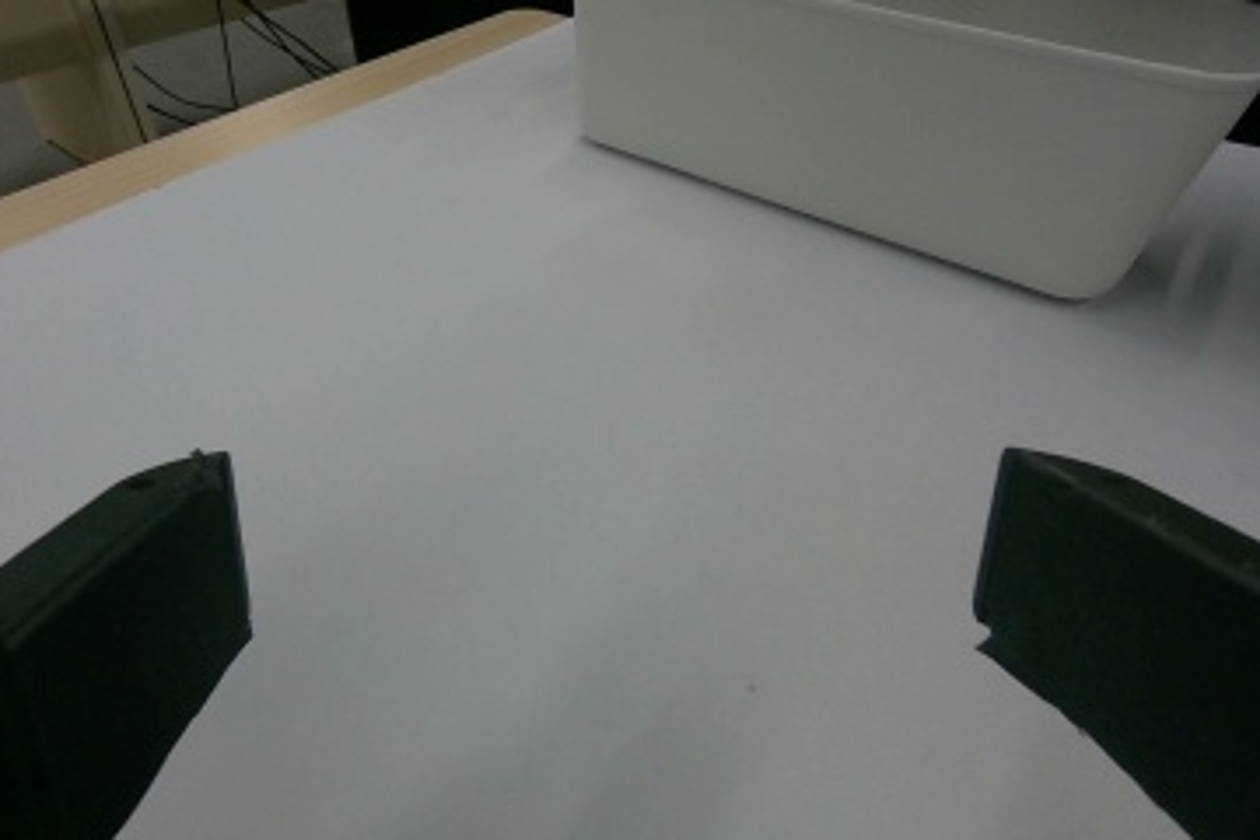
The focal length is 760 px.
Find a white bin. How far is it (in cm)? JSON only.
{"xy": [988, 131], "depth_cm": 28.9}
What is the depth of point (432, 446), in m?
0.256
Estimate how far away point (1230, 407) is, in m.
0.276
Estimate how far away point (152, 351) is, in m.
0.288
